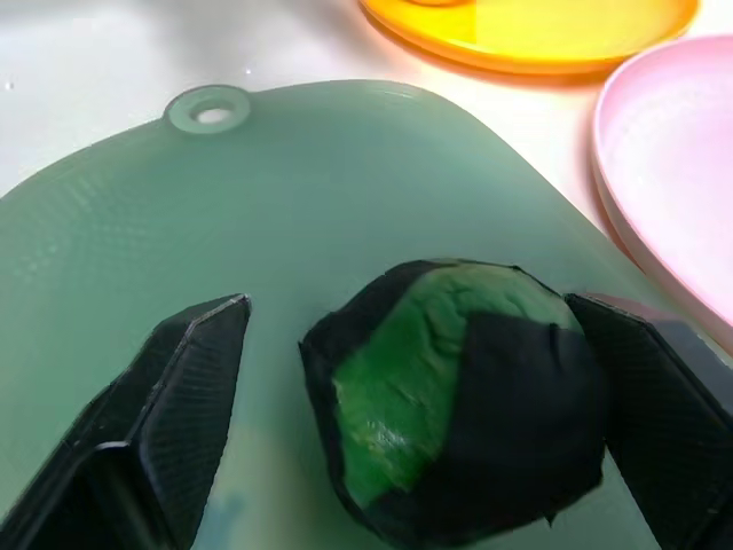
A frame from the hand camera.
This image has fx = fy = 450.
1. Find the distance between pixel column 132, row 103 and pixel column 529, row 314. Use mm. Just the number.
209
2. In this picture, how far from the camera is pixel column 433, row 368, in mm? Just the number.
74
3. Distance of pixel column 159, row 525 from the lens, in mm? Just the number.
62
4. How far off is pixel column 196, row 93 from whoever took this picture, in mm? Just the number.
202
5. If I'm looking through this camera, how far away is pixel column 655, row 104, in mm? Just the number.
209
